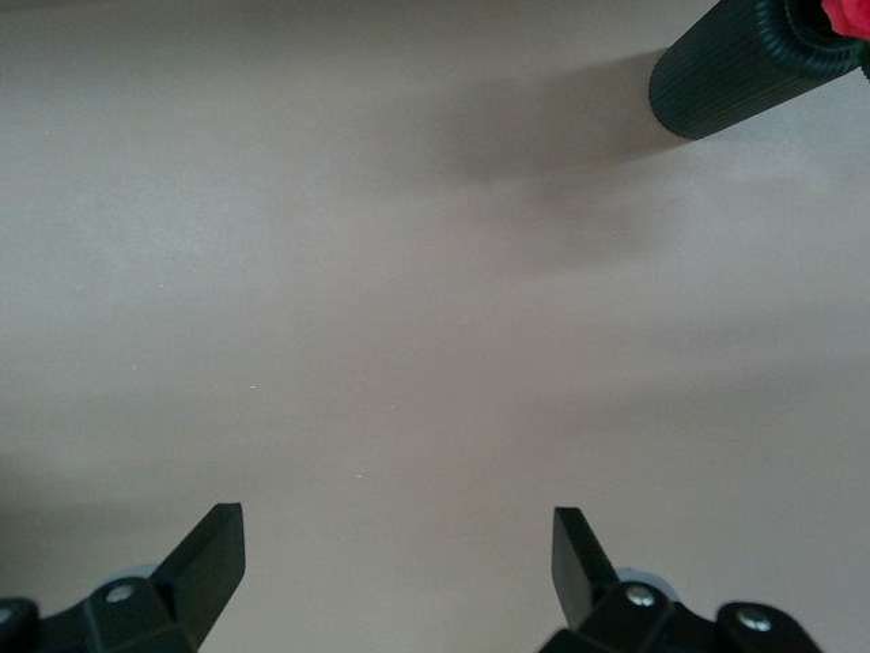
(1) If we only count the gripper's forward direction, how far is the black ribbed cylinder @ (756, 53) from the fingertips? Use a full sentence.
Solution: Ignoring sideways offset, the black ribbed cylinder @ (756, 53) is ahead of the fingertips along the gripper's pointing direction by 0.227 m.
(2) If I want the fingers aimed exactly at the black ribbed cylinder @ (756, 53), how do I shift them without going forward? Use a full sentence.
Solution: To line the gripper up with the black ribbed cylinder @ (756, 53), it should move 0.236 m to the right and 0.227 m up.
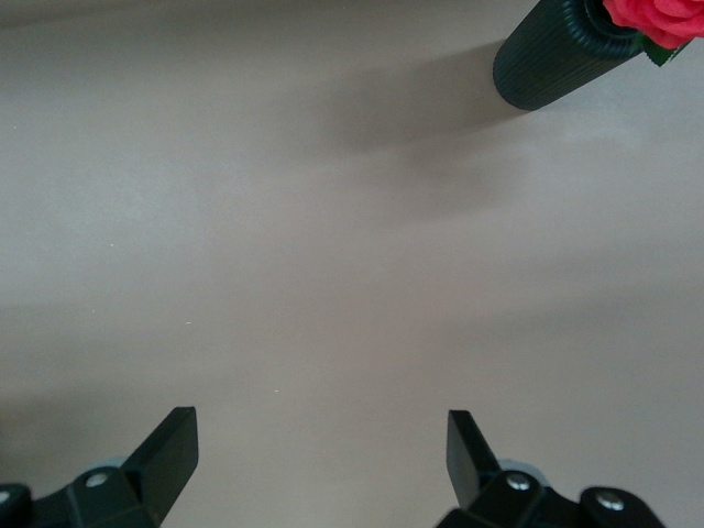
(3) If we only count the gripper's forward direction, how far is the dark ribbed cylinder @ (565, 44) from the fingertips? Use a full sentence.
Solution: Ignoring sideways offset, the dark ribbed cylinder @ (565, 44) is ahead of the fingertips along the gripper's pointing direction by 0.239 m.
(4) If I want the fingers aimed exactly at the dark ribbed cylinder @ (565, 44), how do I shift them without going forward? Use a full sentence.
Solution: To line the gripper up with the dark ribbed cylinder @ (565, 44), it should move 0.201 m to the right and 0.231 m up.
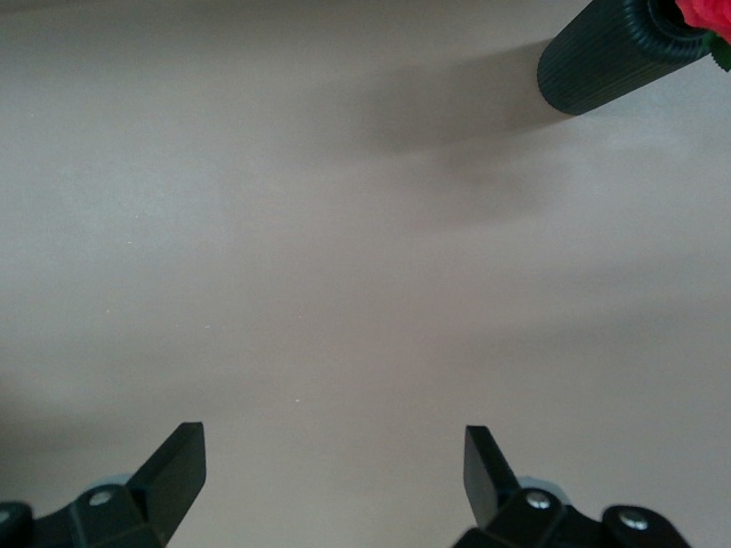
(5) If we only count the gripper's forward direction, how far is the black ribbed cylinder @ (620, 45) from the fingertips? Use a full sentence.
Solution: Ignoring sideways offset, the black ribbed cylinder @ (620, 45) is ahead of the fingertips along the gripper's pointing direction by 0.232 m.
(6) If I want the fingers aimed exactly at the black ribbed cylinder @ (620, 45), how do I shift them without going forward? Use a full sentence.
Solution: To line the gripper up with the black ribbed cylinder @ (620, 45), it should move 0.226 m to the right and 0.229 m up.
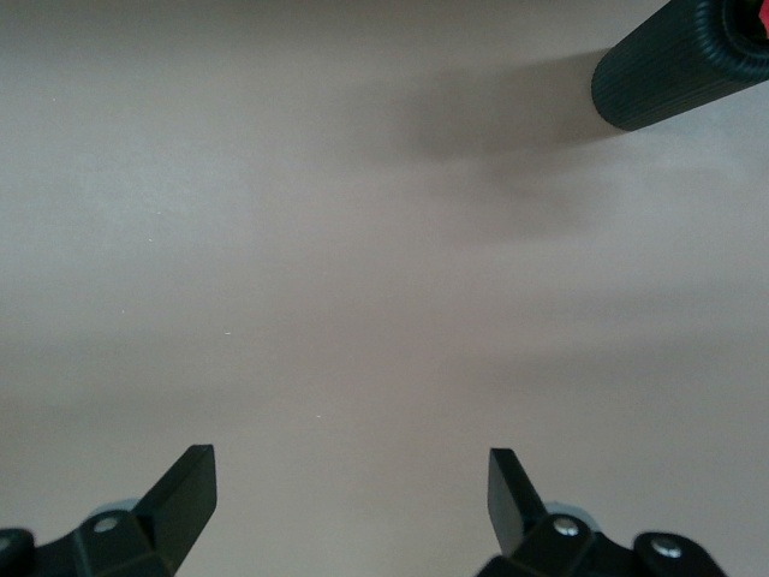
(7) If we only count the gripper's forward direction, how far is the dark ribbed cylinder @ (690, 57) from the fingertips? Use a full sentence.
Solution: Ignoring sideways offset, the dark ribbed cylinder @ (690, 57) is ahead of the fingertips along the gripper's pointing direction by 0.226 m.
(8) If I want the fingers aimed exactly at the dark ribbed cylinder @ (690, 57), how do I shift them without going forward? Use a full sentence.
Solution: To line the gripper up with the dark ribbed cylinder @ (690, 57), it should move 0.253 m to the right and 0.220 m up.
